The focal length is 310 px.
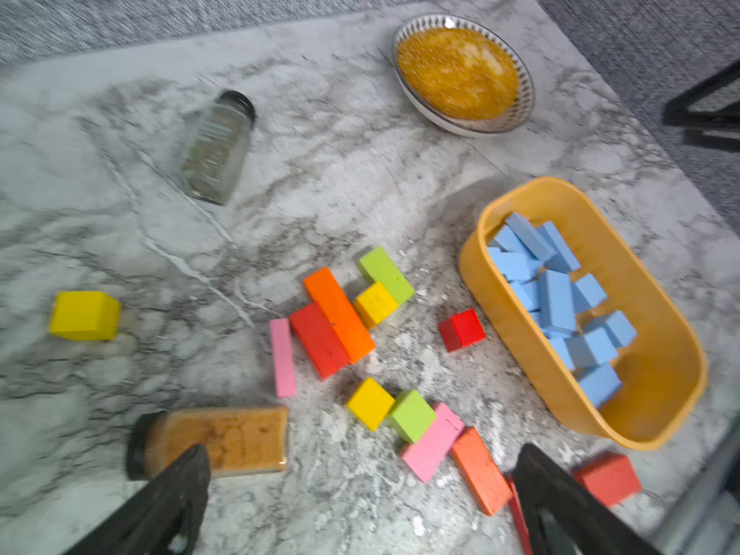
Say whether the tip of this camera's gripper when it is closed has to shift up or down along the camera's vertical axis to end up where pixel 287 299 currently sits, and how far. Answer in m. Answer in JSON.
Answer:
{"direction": "up", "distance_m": 0.032}

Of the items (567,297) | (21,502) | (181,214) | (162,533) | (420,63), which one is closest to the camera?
(162,533)

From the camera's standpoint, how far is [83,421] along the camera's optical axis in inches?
8.75

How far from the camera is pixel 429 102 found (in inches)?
15.60

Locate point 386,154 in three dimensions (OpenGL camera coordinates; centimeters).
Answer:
(2.0, 14.0, -38.4)

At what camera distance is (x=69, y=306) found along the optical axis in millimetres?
221

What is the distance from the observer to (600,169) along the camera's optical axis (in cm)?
47.4

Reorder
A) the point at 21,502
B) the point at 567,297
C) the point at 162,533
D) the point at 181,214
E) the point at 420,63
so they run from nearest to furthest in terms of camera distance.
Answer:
the point at 162,533 < the point at 21,502 < the point at 181,214 < the point at 567,297 < the point at 420,63

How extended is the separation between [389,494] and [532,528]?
20.5cm

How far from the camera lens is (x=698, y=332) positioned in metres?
0.411

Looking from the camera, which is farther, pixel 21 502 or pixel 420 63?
pixel 420 63

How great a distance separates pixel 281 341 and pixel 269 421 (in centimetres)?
5.8

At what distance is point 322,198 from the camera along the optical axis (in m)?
0.340

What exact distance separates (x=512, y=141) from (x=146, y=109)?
455 millimetres

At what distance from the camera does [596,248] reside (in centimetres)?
36.1

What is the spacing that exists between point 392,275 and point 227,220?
173mm

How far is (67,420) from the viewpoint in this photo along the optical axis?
0.220 m

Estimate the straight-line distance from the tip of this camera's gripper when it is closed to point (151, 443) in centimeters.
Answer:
18.0

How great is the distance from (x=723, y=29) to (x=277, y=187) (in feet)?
2.266

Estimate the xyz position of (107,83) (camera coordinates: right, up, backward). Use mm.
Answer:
(-281, 194, -322)

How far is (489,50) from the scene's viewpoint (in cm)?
38.2

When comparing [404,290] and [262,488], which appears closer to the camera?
[262,488]

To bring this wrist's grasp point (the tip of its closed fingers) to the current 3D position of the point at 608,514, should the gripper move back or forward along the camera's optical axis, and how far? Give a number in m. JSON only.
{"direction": "back", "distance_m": 0.027}

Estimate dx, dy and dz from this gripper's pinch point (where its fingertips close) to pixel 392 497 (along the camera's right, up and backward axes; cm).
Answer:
(2.2, -12.1, -16.4)

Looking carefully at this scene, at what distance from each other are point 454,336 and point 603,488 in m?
0.185

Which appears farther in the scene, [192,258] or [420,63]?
[420,63]

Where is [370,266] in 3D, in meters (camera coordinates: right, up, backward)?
(0.000, 0.010, -0.310)
